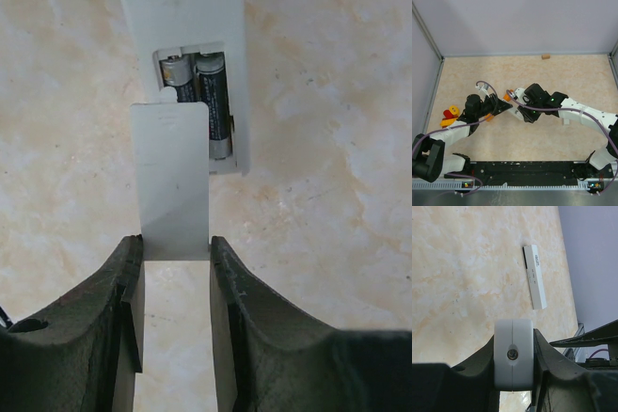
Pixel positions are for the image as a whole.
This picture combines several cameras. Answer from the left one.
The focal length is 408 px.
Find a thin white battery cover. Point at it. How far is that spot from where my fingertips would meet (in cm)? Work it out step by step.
Where the fingertips would meet: at (177, 244), depth ≈ 14.9 cm
Thin white battery cover: at (170, 182), depth ≈ 13.4 cm
Forward = object depth − fingertip depth = 13.4 − 14.9 = -1.5 cm
Right of the fingertips ≈ -0.2 cm
Down from the fingertips ≈ -2.3 cm
Straight-line distance = √(forward² + right² + down²) = √((-1.5)² + (-0.2)² + (-2.3)²) = 2.8 cm
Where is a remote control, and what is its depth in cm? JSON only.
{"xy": [189, 7], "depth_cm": 11.6}
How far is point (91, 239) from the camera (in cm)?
27.9
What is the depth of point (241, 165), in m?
0.163
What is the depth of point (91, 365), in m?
0.058
